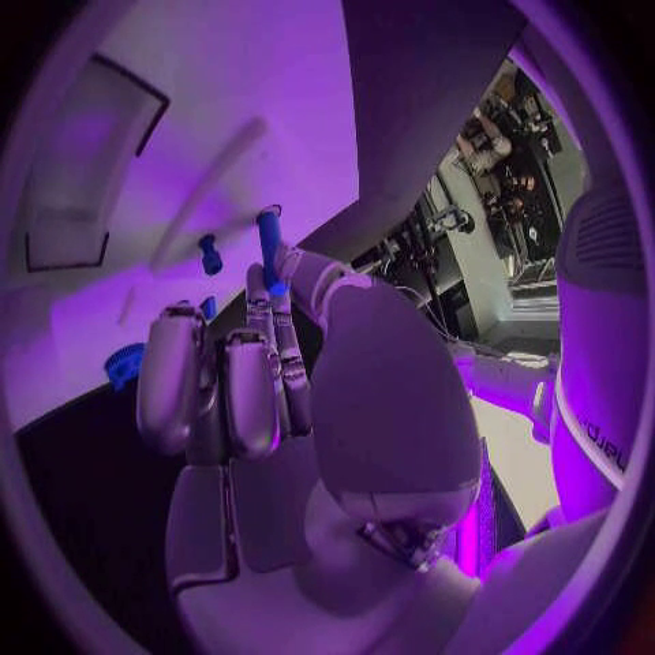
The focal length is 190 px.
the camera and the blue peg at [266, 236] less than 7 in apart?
yep

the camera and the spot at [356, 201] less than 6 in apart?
nope

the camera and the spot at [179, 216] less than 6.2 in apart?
yep

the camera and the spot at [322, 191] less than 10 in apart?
yep

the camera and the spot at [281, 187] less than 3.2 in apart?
nope

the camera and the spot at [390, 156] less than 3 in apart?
nope

